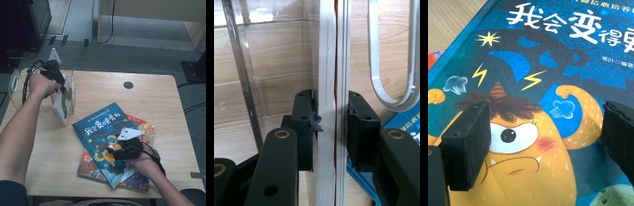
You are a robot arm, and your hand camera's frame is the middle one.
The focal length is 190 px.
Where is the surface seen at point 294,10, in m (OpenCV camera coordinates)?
(-0.023, -0.095, 0.190)

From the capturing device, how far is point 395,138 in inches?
2.91

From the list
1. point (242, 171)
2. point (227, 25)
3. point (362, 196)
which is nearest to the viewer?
point (242, 171)

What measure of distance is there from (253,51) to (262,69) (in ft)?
0.07

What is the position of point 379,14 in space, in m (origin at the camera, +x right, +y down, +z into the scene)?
(0.071, -0.102, 0.216)

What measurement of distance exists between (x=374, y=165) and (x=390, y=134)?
0.01 meters

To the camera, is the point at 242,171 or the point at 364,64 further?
the point at 364,64

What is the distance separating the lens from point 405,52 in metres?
0.24

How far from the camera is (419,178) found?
0.05 m

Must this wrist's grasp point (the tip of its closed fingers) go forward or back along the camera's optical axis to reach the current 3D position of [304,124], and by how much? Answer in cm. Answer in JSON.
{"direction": "back", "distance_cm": 3.1}

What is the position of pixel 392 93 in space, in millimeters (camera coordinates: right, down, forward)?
(100, -13, 249)

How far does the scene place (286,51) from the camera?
0.20 meters

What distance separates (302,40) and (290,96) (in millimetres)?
62

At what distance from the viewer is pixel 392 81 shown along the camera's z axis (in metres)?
0.24

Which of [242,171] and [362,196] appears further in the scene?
[362,196]

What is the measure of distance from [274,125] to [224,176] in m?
0.16

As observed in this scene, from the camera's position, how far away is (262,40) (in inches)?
7.41

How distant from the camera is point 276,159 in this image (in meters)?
0.06

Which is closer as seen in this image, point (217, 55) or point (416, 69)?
point (416, 69)

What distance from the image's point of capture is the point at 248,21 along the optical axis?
0.591 ft

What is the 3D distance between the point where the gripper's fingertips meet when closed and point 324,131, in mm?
22

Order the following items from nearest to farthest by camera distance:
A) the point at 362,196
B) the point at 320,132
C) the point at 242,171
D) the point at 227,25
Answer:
the point at 242,171 < the point at 320,132 < the point at 227,25 < the point at 362,196

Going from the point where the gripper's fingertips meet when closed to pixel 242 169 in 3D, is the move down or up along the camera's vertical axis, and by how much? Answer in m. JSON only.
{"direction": "down", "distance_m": 0.022}

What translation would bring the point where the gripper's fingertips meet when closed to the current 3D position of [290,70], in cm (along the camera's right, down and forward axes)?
(-3.4, -3.7, 9.2)

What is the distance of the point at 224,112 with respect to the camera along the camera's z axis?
0.20 meters

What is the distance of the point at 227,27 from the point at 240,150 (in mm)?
134

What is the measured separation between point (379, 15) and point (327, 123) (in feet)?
0.59
